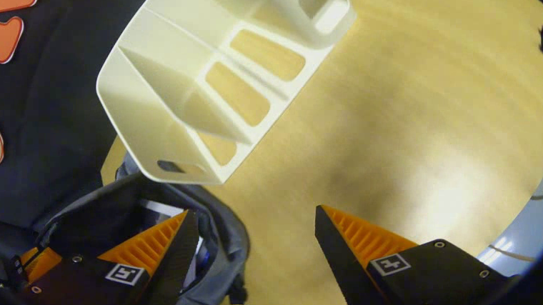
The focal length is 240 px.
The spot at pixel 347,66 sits 0.249 metres from the camera.
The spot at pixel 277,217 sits 0.283 metres from the camera.
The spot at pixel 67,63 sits 0.326 metres from the camera.
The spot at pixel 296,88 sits 0.284 metres from the camera.
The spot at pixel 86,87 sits 0.402 metres from the camera.
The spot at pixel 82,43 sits 0.327 metres from the camera.
